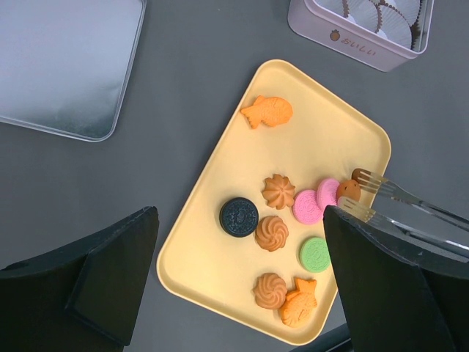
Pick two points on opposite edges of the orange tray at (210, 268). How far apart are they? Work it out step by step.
Real size ≈ 30.7 cm
Endpoints: (227, 317), (337, 97)
Size in pixels = √((337 − 227)² + (317 − 97)²) = 246 px
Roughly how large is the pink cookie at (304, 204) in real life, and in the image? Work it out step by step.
Real size ≈ 4.2 cm
Endpoints: (300, 192), (312, 224)
Size in pixels = √((312 − 300)² + (224 − 192)²) = 34 px
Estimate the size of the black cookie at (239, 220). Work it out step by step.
Real size ≈ 4.5 cm
Endpoints: (239, 197), (239, 237)
Size in pixels = 237 − 197 = 40 px
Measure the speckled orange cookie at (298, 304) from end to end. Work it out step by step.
Real size ≈ 5.9 cm
Endpoints: (288, 326), (311, 280)
Size in pixels = √((311 − 288)² + (326 − 280)²) = 51 px
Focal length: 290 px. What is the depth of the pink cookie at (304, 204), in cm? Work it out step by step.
Distance from the camera = focal length × real size / size in pixels = 290 × 4.2 / 34 = 35.8 cm
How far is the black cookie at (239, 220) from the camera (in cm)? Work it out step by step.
Distance from the camera = focal length × real size / size in pixels = 290 × 4.5 / 40 = 32.6 cm
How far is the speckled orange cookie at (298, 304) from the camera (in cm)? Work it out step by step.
Distance from the camera = focal length × real size / size in pixels = 290 × 5.9 / 51 = 33.5 cm
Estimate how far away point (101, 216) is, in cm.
29.7
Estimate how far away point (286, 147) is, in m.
0.363
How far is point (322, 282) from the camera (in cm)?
36.4
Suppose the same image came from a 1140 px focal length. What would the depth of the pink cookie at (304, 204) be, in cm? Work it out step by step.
Distance from the camera = focal length × real size / size in pixels = 1140 × 4.2 / 34 = 140.8 cm
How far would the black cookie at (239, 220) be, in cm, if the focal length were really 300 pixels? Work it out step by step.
Distance from the camera = focal length × real size / size in pixels = 300 × 4.5 / 40 = 33.8 cm
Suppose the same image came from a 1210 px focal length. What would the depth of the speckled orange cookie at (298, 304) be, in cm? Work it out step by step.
Distance from the camera = focal length × real size / size in pixels = 1210 × 5.9 / 51 = 140.0 cm
